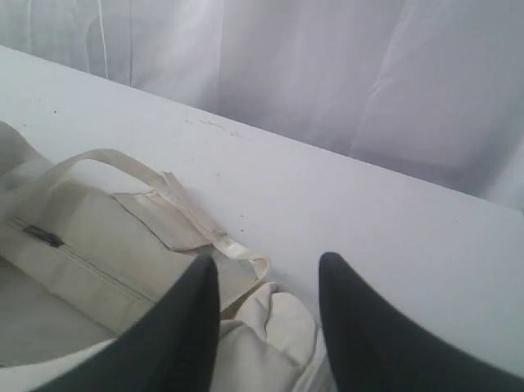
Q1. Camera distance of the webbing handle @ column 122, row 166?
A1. approx. 0.468 meters

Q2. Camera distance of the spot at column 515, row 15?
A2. approx. 0.509 meters

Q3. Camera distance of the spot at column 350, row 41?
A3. approx. 0.589 meters

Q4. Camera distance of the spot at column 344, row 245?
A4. approx. 0.506 meters

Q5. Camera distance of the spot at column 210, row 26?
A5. approx. 0.655 meters

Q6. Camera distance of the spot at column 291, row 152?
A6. approx. 0.647 meters

